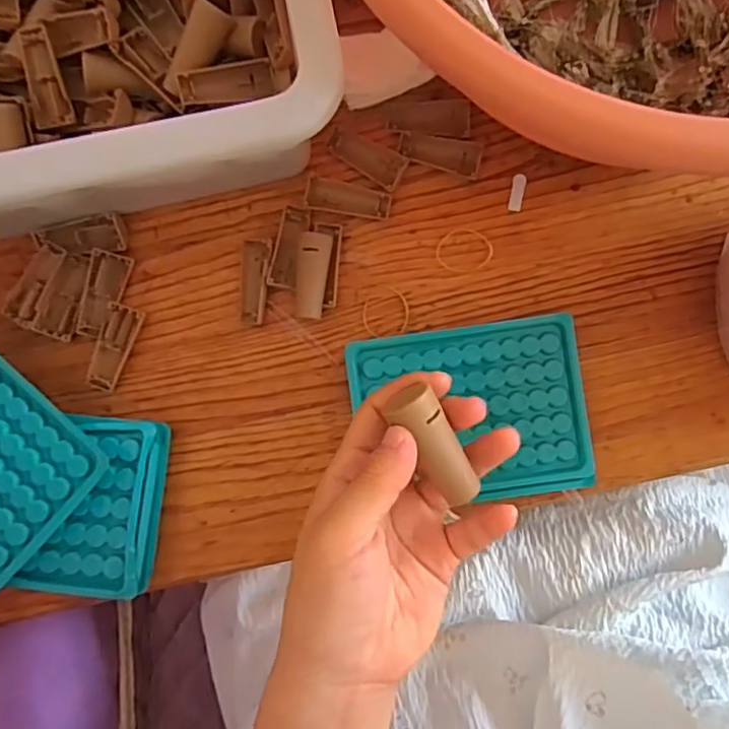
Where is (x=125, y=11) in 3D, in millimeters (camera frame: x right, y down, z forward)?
(-122, -183, 351)

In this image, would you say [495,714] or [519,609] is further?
[519,609]

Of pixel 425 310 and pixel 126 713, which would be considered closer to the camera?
pixel 425 310

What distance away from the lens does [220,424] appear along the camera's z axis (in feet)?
1.268

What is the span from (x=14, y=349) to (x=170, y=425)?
0.100m

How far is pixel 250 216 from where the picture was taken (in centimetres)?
39.2

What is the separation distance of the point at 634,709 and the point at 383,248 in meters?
0.288

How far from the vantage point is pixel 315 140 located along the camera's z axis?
0.384m

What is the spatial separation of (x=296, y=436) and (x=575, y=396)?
0.540 ft

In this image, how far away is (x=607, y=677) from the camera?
0.321 metres

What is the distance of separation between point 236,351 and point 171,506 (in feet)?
0.318

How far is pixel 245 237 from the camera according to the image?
389mm

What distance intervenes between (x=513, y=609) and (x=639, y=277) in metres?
0.218

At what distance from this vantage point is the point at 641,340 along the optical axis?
1.201 ft

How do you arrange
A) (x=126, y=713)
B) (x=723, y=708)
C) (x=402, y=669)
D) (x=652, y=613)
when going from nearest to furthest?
(x=402, y=669) < (x=723, y=708) < (x=652, y=613) < (x=126, y=713)

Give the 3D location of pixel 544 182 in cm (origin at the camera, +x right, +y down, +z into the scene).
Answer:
(11.1, -11.1, 37.8)

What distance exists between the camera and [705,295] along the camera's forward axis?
35.8cm

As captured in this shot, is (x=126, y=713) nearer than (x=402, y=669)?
No

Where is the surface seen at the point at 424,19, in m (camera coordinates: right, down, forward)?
(0.024, -0.133, 0.246)

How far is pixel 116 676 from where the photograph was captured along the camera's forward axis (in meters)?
0.471

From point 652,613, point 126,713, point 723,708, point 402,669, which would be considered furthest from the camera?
point 126,713

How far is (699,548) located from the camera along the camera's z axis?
0.363 meters

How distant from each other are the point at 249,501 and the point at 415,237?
0.184 metres
